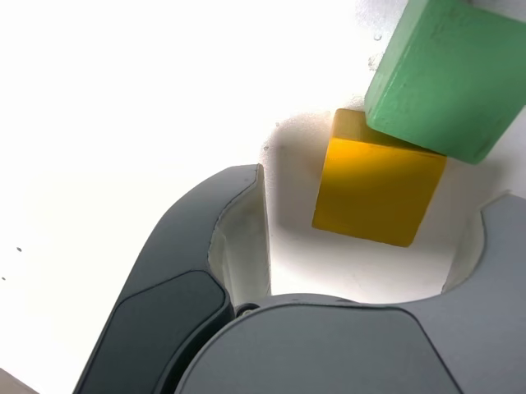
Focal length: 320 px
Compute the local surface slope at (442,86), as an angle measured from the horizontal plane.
2°.
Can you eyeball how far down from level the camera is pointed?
57°.
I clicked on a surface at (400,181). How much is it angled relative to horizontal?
1°.
